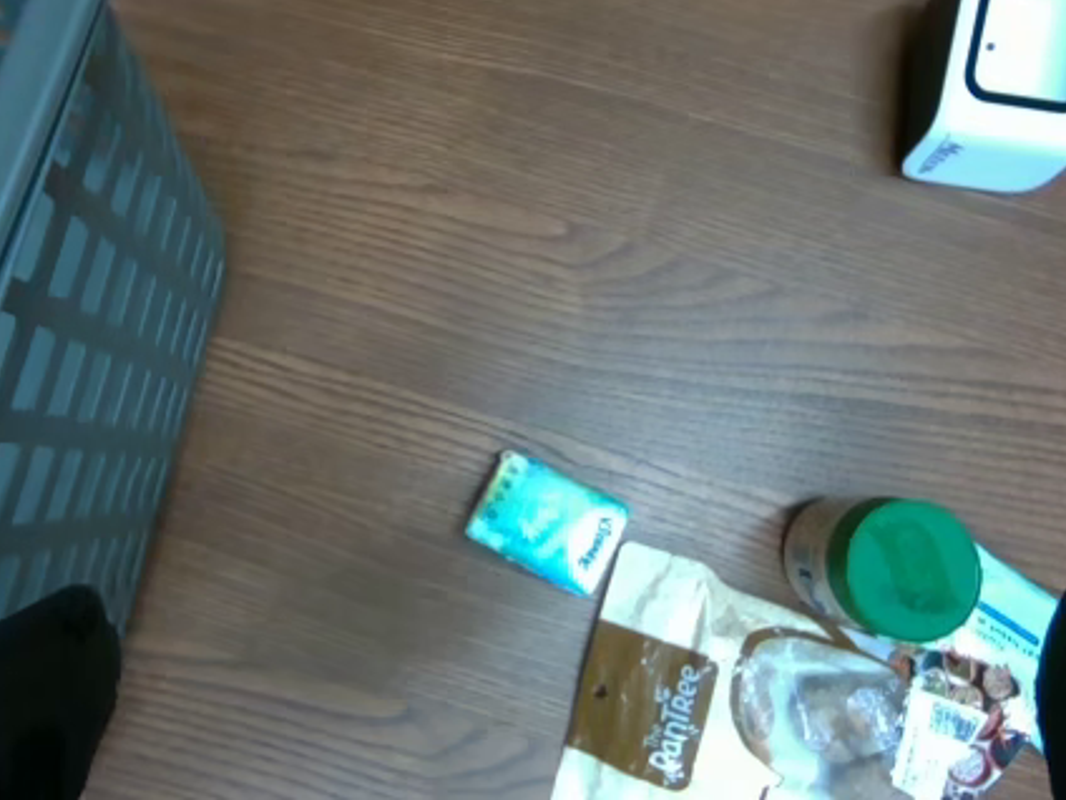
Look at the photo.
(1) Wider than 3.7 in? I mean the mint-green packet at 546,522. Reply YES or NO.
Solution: NO
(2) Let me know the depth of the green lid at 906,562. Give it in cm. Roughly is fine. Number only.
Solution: 38
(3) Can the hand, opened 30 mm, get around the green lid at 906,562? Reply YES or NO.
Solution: NO
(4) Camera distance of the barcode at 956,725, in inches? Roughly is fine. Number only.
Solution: 16
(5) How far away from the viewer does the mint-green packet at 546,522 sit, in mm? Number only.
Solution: 424
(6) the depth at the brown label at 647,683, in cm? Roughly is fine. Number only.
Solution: 42
